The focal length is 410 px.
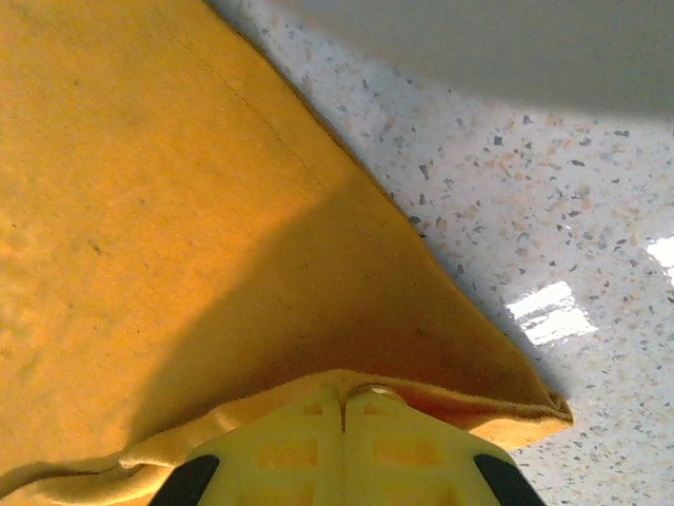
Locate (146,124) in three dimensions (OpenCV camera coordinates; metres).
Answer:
(-0.065, -0.045, 0.139)

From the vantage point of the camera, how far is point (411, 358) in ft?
0.486

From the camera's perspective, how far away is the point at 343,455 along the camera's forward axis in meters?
0.063

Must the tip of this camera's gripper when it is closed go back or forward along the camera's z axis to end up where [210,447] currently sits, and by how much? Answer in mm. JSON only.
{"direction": "back", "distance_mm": 27}

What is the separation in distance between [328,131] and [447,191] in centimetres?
4.0

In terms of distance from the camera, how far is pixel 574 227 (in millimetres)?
120

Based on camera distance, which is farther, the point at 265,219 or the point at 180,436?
the point at 180,436

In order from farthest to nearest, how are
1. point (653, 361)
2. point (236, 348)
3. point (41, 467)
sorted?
1. point (41, 467)
2. point (236, 348)
3. point (653, 361)

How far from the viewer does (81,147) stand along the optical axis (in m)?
0.149

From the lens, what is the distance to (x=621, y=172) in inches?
4.37

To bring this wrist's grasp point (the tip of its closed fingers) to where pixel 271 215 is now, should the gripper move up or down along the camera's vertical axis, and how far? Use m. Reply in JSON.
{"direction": "up", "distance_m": 0.049}

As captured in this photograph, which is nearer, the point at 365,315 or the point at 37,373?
the point at 365,315

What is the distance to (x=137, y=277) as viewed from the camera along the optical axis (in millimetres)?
168

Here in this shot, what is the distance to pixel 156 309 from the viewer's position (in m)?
0.173

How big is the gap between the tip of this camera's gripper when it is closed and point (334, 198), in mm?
68

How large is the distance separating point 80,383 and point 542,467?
216 mm

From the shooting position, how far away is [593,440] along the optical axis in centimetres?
14.9

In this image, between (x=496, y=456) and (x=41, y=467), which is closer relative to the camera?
(x=496, y=456)

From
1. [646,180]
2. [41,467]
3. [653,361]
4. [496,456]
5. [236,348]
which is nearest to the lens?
[496,456]

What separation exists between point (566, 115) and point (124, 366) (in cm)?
20.2

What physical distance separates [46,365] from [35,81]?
0.139m

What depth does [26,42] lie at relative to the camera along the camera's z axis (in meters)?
0.136

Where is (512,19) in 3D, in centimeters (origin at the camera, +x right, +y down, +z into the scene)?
(4.4, -6.0, 10.3)

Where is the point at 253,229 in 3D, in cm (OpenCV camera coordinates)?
(-3.0, -1.0, 14.6)

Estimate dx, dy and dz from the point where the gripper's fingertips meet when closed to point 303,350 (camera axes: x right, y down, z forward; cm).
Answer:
(-1.5, 0.2, 6.8)

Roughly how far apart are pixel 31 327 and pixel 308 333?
142mm

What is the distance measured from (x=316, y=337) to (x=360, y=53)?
9.9 cm
